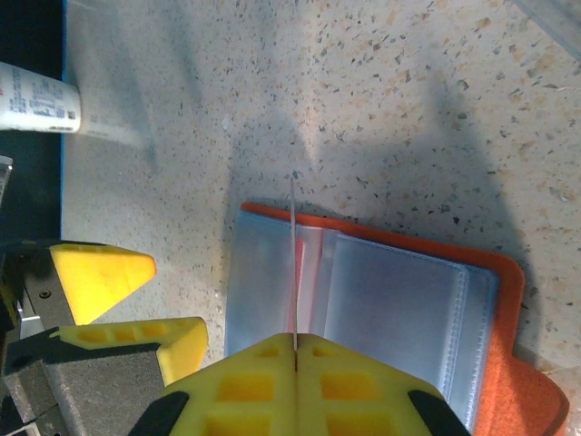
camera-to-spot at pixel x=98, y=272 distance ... 9.0 inches.
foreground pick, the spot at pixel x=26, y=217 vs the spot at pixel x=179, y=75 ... The spot at pixel x=179, y=75.
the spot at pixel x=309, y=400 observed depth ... 2.4 inches.
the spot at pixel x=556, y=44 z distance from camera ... 4.0 inches.
